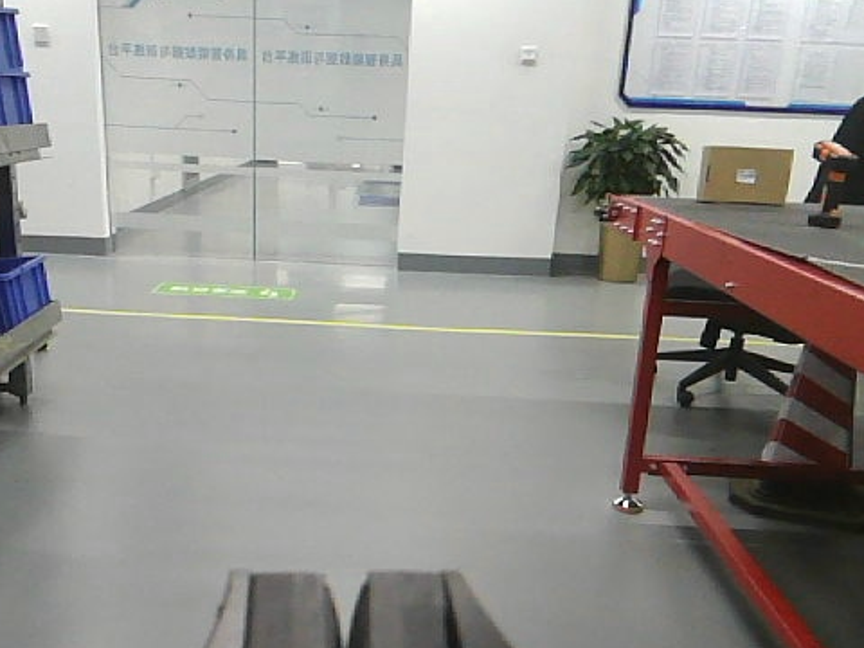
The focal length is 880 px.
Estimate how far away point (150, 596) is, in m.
1.863
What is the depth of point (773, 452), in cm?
239.5
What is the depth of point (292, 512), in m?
2.256
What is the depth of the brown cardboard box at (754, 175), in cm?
232.0
